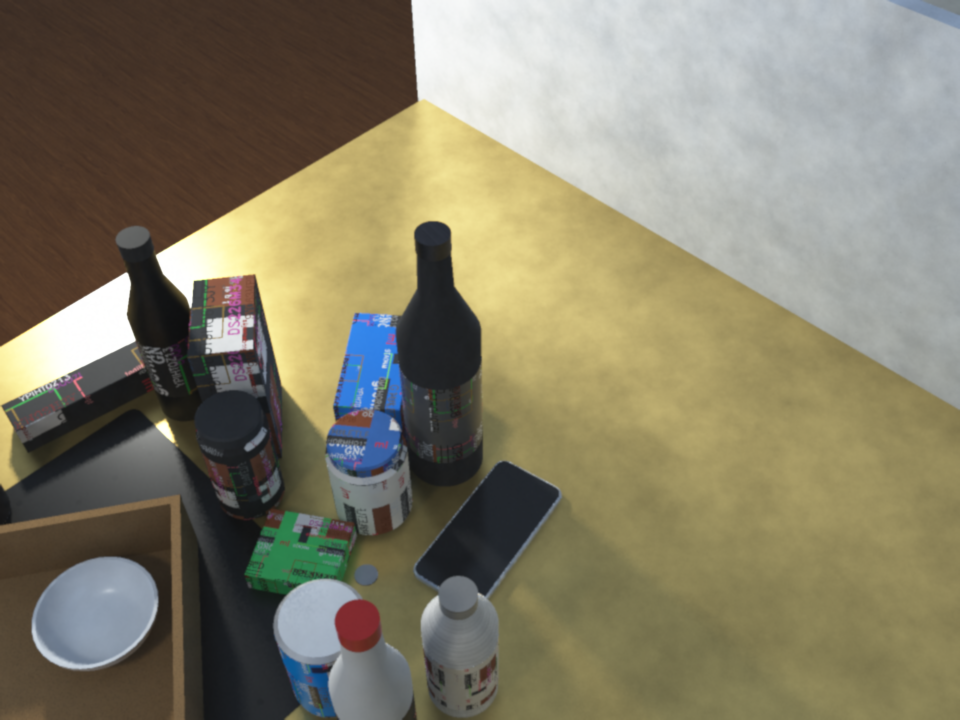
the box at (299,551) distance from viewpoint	37.7 inches
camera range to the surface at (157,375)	41.0 inches
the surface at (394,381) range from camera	40.6 inches
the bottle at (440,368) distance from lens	35.5 inches
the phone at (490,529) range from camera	39.1 inches
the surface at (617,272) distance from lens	48.6 inches
